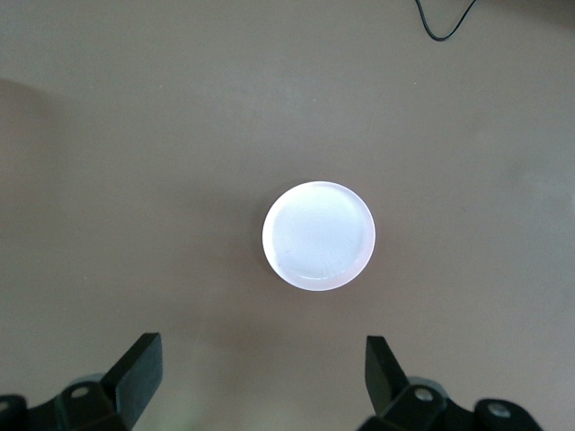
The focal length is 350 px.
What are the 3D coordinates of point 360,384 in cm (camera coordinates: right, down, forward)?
(13.3, 31.4, 64.6)

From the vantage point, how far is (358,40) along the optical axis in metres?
0.533

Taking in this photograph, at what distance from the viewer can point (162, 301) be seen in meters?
0.611

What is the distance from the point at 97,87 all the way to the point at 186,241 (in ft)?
0.919

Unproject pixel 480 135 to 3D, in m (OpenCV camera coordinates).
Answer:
(0.310, -0.133, 0.562)

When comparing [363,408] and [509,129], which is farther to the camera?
[363,408]

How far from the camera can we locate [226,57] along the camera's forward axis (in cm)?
53.6

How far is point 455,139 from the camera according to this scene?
0.563 m

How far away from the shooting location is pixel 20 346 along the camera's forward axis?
24.56 inches

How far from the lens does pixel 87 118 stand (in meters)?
0.551

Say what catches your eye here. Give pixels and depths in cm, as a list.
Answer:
- white plate (319, 235): 58.6 cm

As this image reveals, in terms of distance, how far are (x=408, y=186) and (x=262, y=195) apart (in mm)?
242

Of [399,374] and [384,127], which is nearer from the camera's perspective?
[399,374]

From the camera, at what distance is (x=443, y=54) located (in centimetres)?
53.8

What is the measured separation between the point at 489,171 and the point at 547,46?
0.679 feet

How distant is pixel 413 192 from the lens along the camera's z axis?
57.9 centimetres

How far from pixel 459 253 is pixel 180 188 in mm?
489

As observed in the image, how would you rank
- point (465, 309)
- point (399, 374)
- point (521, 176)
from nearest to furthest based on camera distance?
point (399, 374)
point (521, 176)
point (465, 309)
